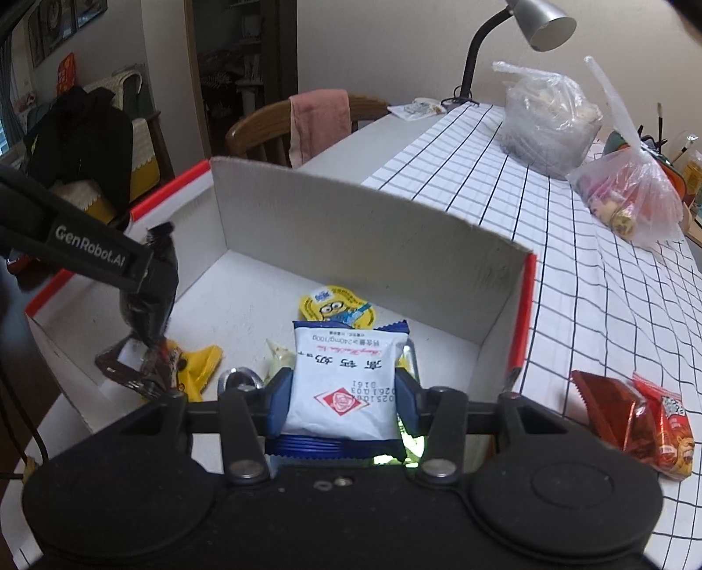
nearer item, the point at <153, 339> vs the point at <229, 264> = the point at <153, 339>
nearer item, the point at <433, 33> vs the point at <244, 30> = the point at <433, 33>
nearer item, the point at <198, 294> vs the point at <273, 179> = the point at <273, 179>
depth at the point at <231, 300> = 29 centimeters
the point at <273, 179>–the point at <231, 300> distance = 12 centimeters
